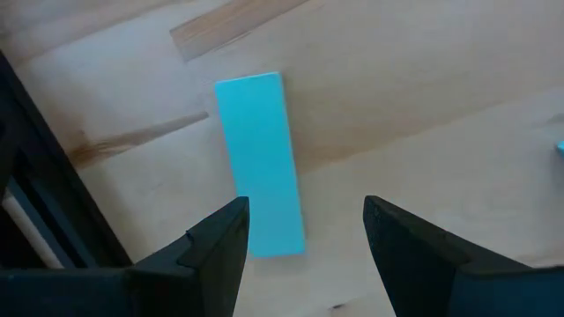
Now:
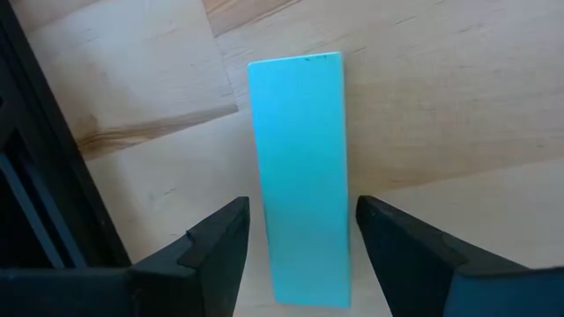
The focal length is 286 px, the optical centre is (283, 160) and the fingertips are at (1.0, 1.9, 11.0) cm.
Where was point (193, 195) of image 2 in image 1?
[177, 188]
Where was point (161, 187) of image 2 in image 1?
[148, 185]
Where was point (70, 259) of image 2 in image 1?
[77, 255]
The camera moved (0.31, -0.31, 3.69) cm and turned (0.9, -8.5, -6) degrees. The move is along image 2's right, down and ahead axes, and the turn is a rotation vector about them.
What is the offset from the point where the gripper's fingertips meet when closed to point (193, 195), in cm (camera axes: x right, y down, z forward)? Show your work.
Match in image 1: (177, 188)
Lens distortion: small
Without the rotation = (177, 188) rotated by (-0.9, 8.5, 6) degrees = (220, 183)
Parallax in x = 220 − 193 = 27 px
Pixels from centre = 220 − 283 = -63 px
Depth = (focal length × move right − pixels from centre × move ahead) ÷ parallax = (286 × 0.31 − (-63) × 3.69) ÷ 27 = (88.66 − (-232.47)) ÷ 27 = 321.13 ÷ 27 = 11.9 cm
Right of the camera = (x − centre x) × depth ÷ focal length = (193 − 283) × 11.9 ÷ 286 = -3.7 cm
Down from the camera = (y − centre y) × depth ÷ focal length = (195 − 160) × 11.9 ÷ 286 = 1.5 cm
Offset = (right, down, depth) − fingertips = (-3.7, 1.5, 11.9) − (1.0, 1.9, 11.0) = (-4.7, -0.4, 0.9) cm
Between the fingers? maybe
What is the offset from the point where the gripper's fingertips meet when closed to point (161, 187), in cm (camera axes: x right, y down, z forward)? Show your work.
Match in image 1: (148, 185)
Lens distortion: small
Without the rotation = (148, 185) rotated by (-0.9, 8.5, 6) degrees = (195, 177)
Parallax in x = 195 − 161 = 34 px
Pixels from centre = 195 − 283 = -88 px
Depth = (focal length × move right − pixels from centre × move ahead) ÷ parallax = (286 × 0.31 − (-88) × 3.69) ÷ 34 = (88.66 − (-324.72)) ÷ 34 = 413.38 ÷ 34 = 12.2 cm
Right of the camera = (x − centre x) × depth ÷ focal length = (161 − 283) × 12.2 ÷ 286 = -5.2 cm
Down from the camera = (y − centre y) × depth ÷ focal length = (187 − 160) × 12.2 ÷ 286 = 1.2 cm
Offset = (right, down, depth) − fingertips = (-5.2, 1.2, 12.2) − (1.0, 1.9, 11.0) = (-6.2, -0.7, 1.2) cm
Between the fingers? no
